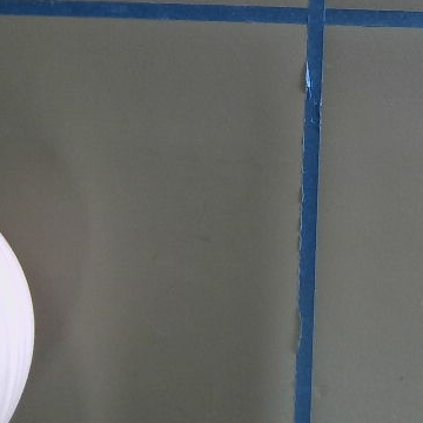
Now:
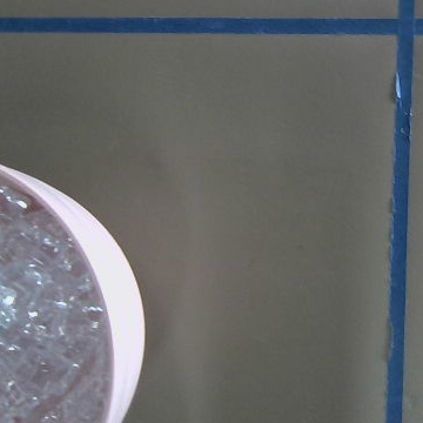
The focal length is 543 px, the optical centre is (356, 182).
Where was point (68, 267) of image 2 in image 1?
out of view
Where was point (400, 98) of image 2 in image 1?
[309, 87]
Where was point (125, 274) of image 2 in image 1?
[10, 268]
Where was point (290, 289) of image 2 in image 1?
[197, 282]
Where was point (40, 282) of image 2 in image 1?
out of view
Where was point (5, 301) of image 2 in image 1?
out of view
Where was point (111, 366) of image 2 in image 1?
out of view
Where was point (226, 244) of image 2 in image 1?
[128, 237]
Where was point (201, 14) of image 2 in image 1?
out of view
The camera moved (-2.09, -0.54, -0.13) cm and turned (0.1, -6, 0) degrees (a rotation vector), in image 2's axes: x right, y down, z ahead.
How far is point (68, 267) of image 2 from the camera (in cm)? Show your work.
Same point in image 1: out of view, so can't triangulate
Depth ≈ 31.2 cm
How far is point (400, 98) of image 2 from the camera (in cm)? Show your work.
Same point in image 1: (309, 87)
Lens distortion: small
Without the rotation = (309, 87) rotated by (-0.1, 6, 0) degrees = (366, 88)
Parallax in x = 366 − 400 = -34 px
Pixels from centre = 366 − 356 = 10 px
Depth = (focal length × move right − pixels from centre × move ahead) ÷ parallax = (543 × (-2.09) − 10 × (-0.13)) ÷ (-34) = (-1134.87 − (-1.3)) ÷ (-34) = -1133.57 ÷ (-34) = 33.3 cm
